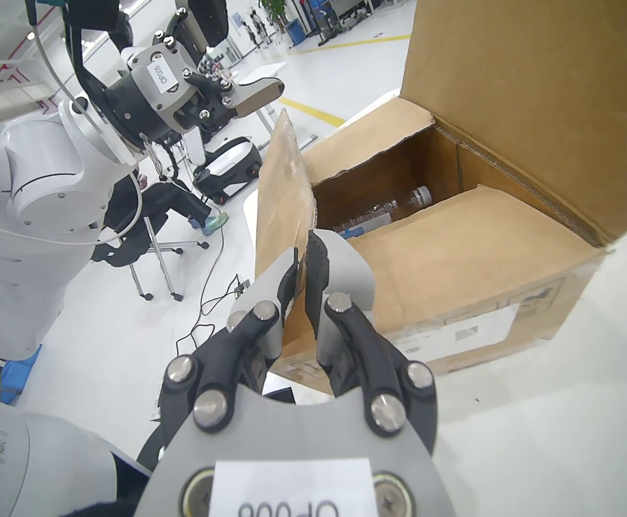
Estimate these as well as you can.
<question>Estimate the camera's range to the cardboard box near (465,314).
a. 0.14m b. 0.05m c. 0.23m d. 0.08m</question>
<answer>a.</answer>
<question>Along the viewing direction, how far away is the surface at (204,297)?
a. 4.48m b. 1.63m c. 7.42m d. 2.70m</question>
<answer>b.</answer>
<question>How far from the camera would you say the surface at (124,283) is?
a. 0.84m b. 1.45m c. 2.50m</question>
<answer>c.</answer>
<question>Tell me which of the surface at (392,35) and the surface at (104,420) sits nearer to the lens.
a. the surface at (104,420) b. the surface at (392,35)</question>
<answer>a.</answer>
<question>Report the point-to-point distance between the cardboard box near (465,314) and the surface at (129,399).
a. 1.97m b. 0.97m c. 1.38m</question>
<answer>a.</answer>
